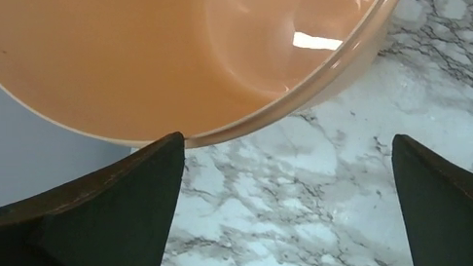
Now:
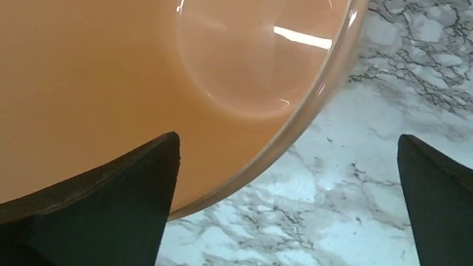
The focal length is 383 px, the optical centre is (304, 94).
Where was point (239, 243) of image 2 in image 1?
[258, 215]
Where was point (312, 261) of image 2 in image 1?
[331, 235]
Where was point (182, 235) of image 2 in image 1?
[200, 207]
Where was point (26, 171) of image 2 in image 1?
[76, 95]
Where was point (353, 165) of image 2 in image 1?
[375, 138]
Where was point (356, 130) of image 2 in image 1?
[379, 103]
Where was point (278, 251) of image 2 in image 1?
[297, 225]
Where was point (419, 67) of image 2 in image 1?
[443, 43]
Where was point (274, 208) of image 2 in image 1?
[295, 180]
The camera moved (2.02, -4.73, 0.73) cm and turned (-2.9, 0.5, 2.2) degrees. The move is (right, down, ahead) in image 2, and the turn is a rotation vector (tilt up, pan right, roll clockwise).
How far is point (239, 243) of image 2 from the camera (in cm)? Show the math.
In image 1: (258, 215)
Lens distortion: small
With the camera's turn undone = (258, 215) rotated by (2.9, -0.5, -2.2) degrees = (260, 196)
Disparity in y = 196 − 243 = -47 px
Pixels from centre = 196 − 94 = 102 px
Depth = (focal length × move down − pixels from centre × move ahead) ÷ disparity = (383 × (-4.73) − 102 × 0.73) ÷ (-47) = (-1811.59 − 74.46) ÷ (-47) = -1886.05 ÷ (-47) = 40.1 cm
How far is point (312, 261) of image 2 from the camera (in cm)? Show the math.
In image 1: (331, 235)
Lens distortion: small
With the camera's turn undone = (331, 235) rotated by (2.9, -0.5, -2.2) degrees = (332, 212)
Disparity in y = 212 − 261 = -49 px
Pixels from centre = 212 − 94 = 118 px
Depth = (focal length × move down − pixels from centre × move ahead) ÷ disparity = (383 × (-4.73) − 118 × 0.73) ÷ (-49) = (-1811.59 − 86.14) ÷ (-49) = -1897.73 ÷ (-49) = 38.7 cm
